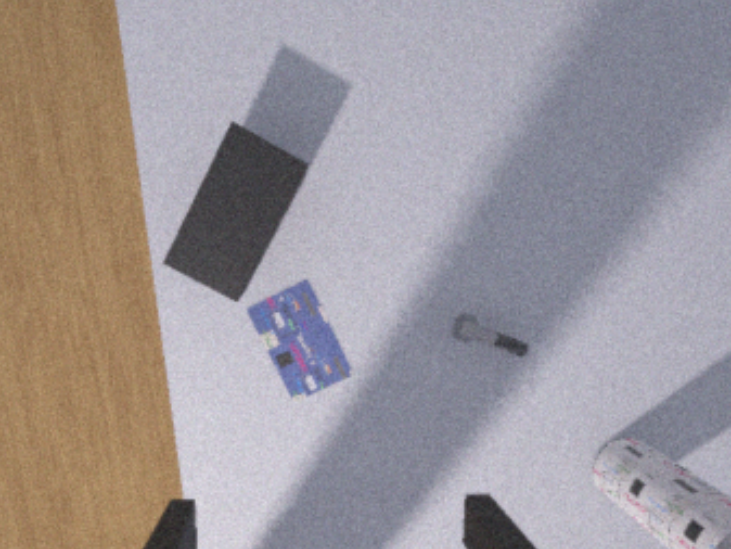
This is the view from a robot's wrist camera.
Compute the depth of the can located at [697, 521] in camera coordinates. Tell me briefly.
The depth at the can located at [697, 521] is 34.0 cm.
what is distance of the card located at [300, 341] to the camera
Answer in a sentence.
Relative to the camera, the card located at [300, 341] sits at a depth of 40.3 cm.
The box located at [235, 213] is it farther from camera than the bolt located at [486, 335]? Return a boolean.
False
